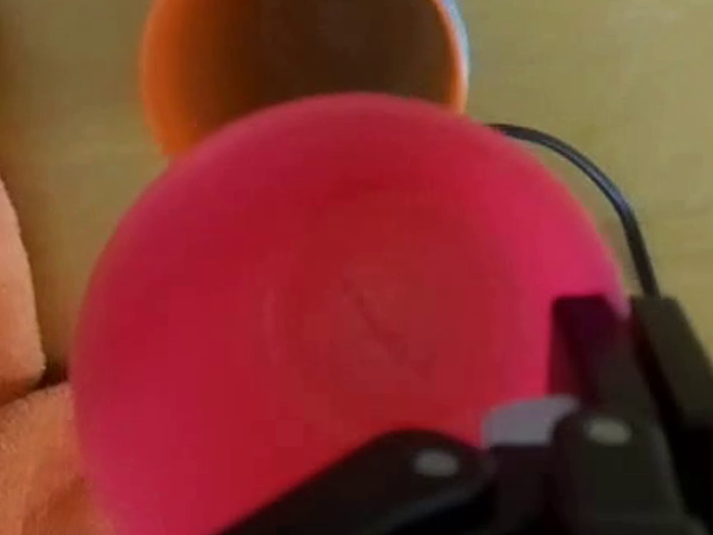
pixel 129,477 camera distance ... 17.2 centimeters
pixel 575,265 camera distance ... 17.4 centimeters
pixel 527,442 camera distance ... 13.5 centimeters
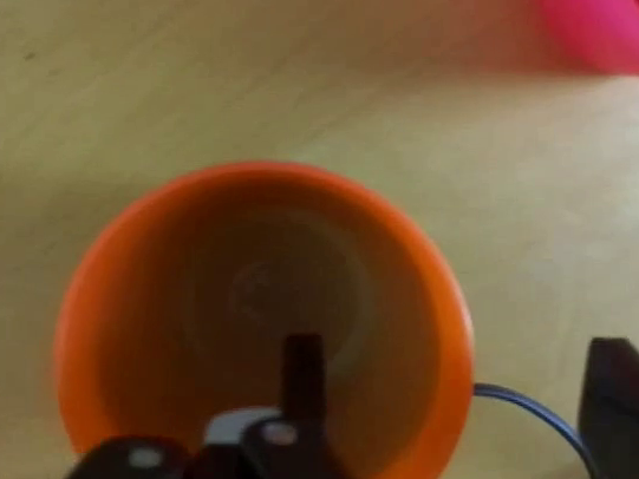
pixel 422,174 camera distance ... 25.7 centimeters
pixel 247,257 camera distance ... 24.3 centimeters
pixel 534,304 camera distance ... 26.1 centimeters
